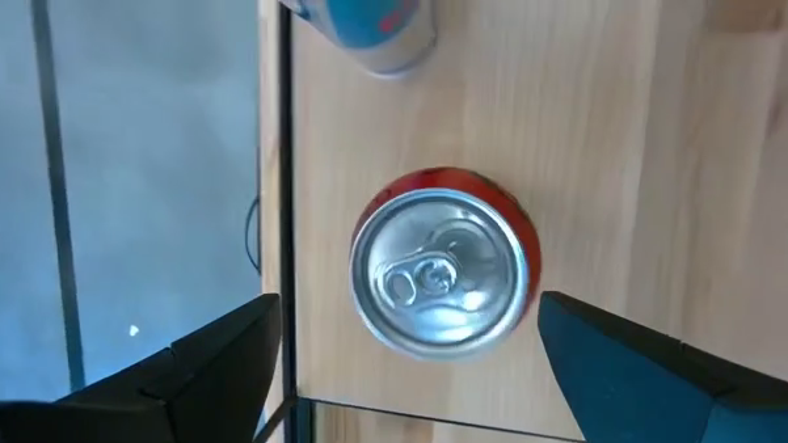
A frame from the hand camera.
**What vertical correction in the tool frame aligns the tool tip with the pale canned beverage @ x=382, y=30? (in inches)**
Up 3.0 inches

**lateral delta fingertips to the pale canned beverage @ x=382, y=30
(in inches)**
Left 0.3 inches

